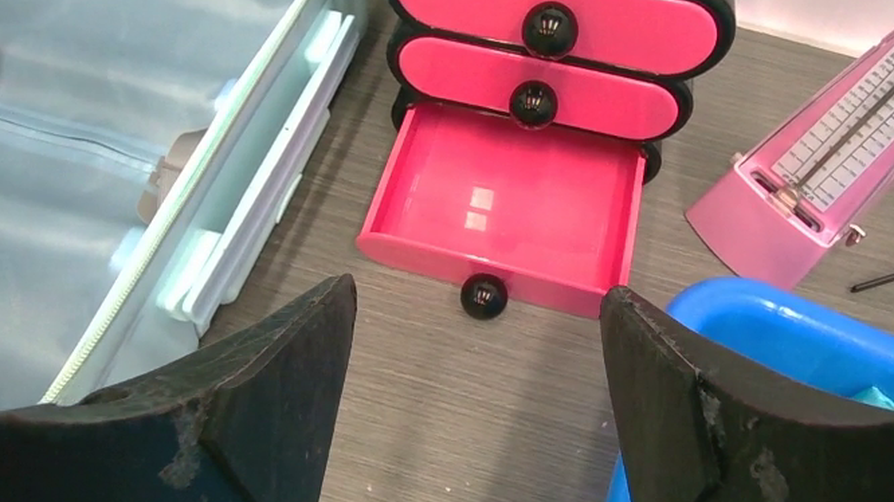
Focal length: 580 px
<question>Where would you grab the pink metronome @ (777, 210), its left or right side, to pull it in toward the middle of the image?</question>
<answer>Left</answer>
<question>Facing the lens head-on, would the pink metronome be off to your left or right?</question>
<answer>Left</answer>
